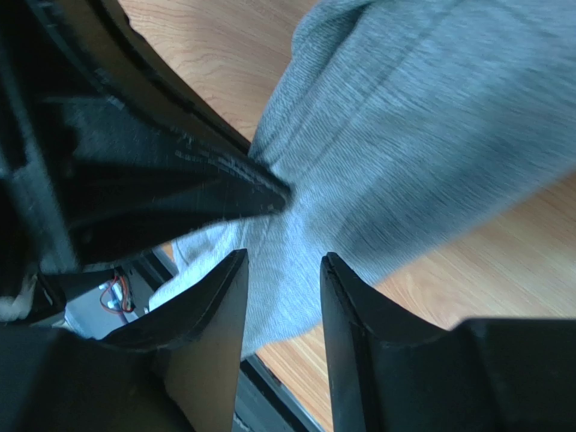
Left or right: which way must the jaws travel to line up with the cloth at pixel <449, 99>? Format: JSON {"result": "right"}
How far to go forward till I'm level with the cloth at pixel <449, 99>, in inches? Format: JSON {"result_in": 0.9}
